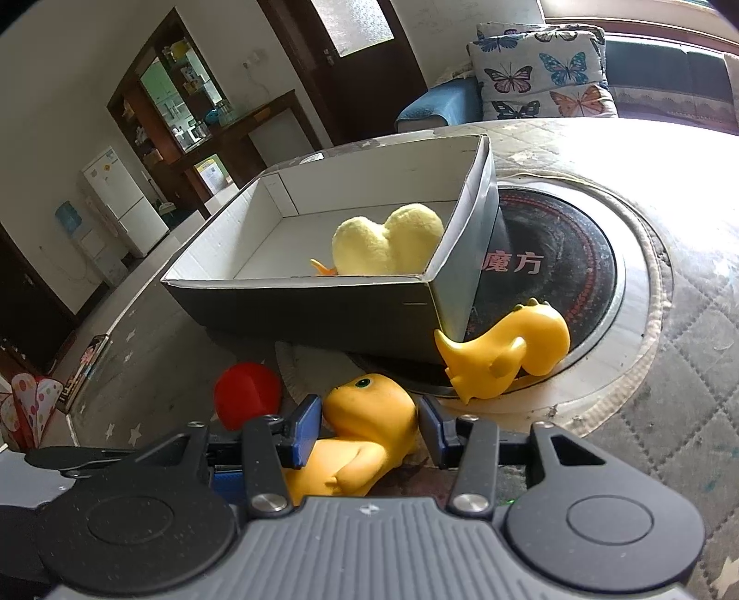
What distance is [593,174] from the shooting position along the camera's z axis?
273 millimetres

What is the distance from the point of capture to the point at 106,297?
3.35 meters

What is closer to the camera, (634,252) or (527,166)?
(634,252)

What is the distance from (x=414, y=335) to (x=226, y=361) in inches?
7.29

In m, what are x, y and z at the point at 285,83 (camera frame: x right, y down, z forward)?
(-0.606, -1.716, 2.005)

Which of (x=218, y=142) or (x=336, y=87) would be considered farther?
(x=336, y=87)

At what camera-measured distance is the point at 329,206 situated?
38.6 centimetres

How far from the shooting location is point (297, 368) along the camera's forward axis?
0.822ft

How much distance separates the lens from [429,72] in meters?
1.57

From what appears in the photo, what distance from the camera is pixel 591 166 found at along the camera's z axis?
283 mm

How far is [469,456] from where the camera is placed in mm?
73

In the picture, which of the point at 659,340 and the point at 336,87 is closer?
the point at 659,340

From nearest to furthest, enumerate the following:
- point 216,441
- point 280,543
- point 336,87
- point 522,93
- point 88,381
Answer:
point 280,543 < point 216,441 < point 88,381 < point 522,93 < point 336,87

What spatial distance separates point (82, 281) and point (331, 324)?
464.4cm

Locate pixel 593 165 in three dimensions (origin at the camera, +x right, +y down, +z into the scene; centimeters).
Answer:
(24.2, -16.7, 28.3)

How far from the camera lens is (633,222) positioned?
0.21 m

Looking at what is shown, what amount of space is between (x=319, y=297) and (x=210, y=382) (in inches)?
6.15

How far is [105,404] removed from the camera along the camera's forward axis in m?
0.34

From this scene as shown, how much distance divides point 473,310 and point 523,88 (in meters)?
1.43

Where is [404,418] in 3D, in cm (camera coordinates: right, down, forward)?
(1.4, 3.9, 13.1)

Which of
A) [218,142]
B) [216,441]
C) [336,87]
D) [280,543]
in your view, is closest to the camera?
[280,543]

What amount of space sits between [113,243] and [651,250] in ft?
15.34

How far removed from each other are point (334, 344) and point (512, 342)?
12.3 centimetres
